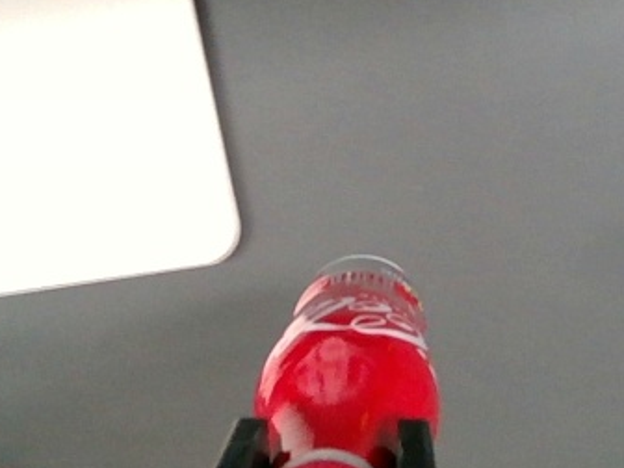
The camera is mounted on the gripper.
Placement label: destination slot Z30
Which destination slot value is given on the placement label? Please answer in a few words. Z30
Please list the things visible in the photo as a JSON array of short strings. ["red bottle with white lettering", "white flat object with a rounded corner", "grey surface", "black gripper fingers"]
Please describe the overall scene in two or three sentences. A red bottle with white lettering is at the bottom of the view, between two black gripper fingers. Behind it is a plain grey surface, and a bright white flat object with a rounded corner occupies the upper left.
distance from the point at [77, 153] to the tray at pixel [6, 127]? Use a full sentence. The segment joining the point at [77, 153] and the tray at pixel [6, 127] has a length of 6.3 cm.
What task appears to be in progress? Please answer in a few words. Gripping or handling a bottle.
